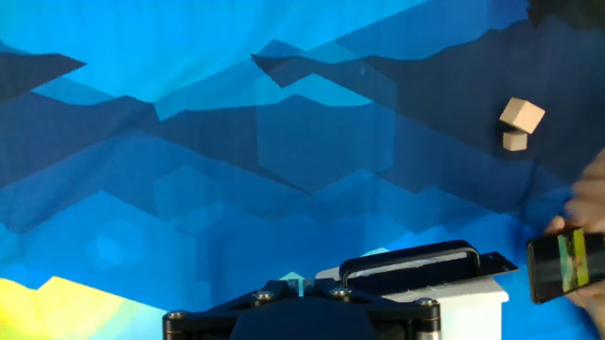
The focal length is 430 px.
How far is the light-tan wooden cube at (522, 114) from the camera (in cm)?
47.4
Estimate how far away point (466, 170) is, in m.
0.55
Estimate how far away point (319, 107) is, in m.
0.51
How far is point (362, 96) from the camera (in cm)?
51.1
